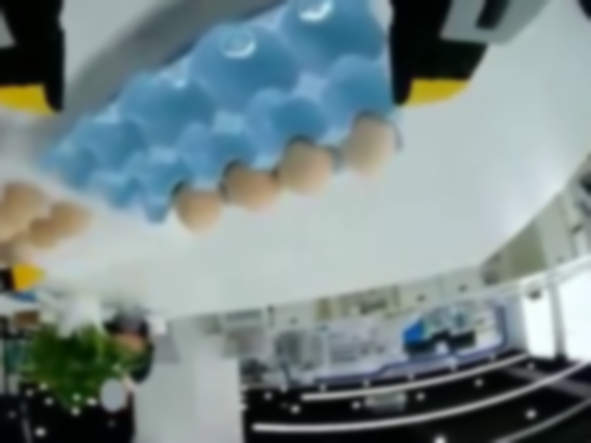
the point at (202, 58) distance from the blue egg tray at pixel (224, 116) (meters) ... 0.035
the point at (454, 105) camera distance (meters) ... 0.221
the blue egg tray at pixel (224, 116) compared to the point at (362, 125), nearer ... blue egg tray at pixel (224, 116)
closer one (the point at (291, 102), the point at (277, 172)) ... point at (291, 102)
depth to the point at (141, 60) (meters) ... 0.145
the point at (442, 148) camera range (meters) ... 0.281
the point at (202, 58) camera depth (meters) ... 0.127
